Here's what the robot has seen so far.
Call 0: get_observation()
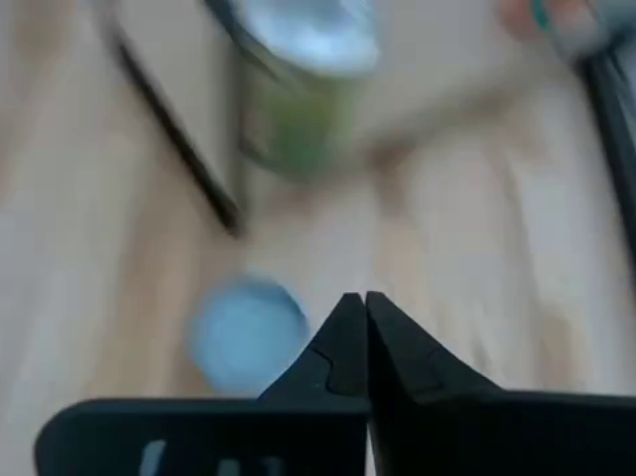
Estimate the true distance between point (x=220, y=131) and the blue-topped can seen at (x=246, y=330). 5.4 inches.
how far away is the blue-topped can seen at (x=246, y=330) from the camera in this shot 9.1 inches.
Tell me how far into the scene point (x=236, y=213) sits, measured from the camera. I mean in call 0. 12.2 inches.
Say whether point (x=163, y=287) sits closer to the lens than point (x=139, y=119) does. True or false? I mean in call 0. True.
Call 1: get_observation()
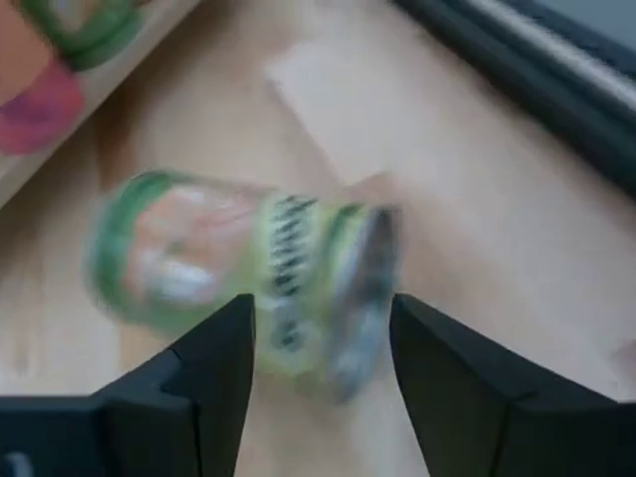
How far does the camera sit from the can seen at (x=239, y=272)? 5.1 inches.
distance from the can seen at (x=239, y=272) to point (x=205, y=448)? 2.9 inches.
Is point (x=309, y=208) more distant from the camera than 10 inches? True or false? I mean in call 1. False.
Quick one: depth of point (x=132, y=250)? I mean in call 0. 11.3 inches.
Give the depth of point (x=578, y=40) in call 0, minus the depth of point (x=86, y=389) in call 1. 9.5 inches.
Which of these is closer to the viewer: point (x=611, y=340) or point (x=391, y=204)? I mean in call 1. Point (x=611, y=340).
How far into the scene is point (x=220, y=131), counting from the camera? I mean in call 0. 11.3 inches.
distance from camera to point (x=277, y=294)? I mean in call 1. 5.0 inches.
